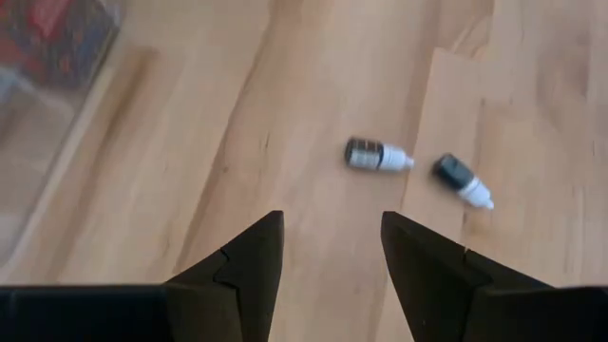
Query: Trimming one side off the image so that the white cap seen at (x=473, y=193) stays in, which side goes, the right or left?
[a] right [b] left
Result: b
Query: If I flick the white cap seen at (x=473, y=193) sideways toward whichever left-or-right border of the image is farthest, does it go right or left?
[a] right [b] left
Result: b
